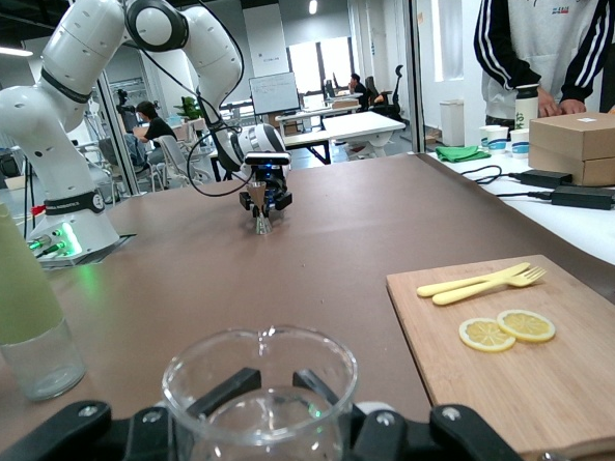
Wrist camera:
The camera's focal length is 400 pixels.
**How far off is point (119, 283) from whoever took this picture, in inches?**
31.1

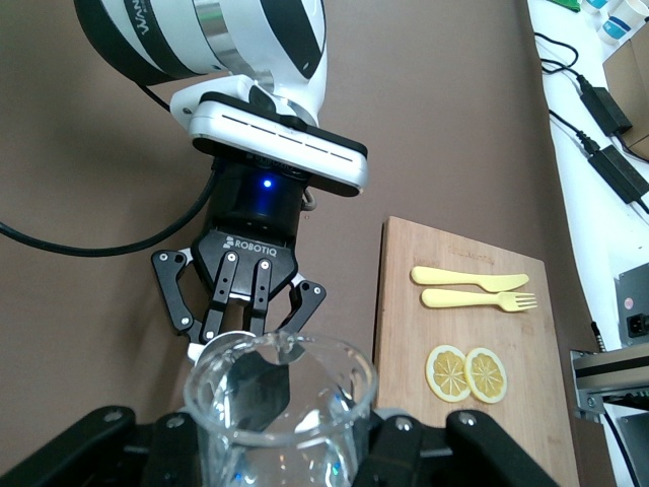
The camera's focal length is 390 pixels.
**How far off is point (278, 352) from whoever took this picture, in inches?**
5.9

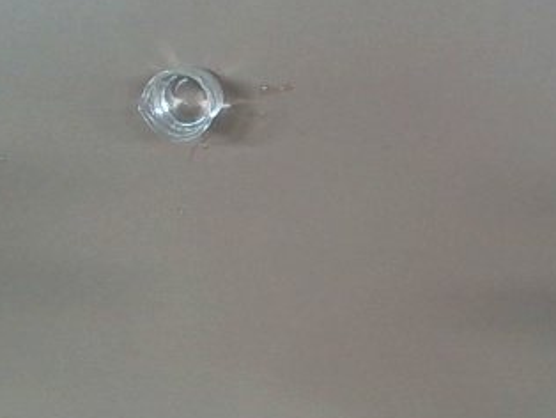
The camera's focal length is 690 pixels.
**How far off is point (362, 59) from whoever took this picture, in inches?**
20.0

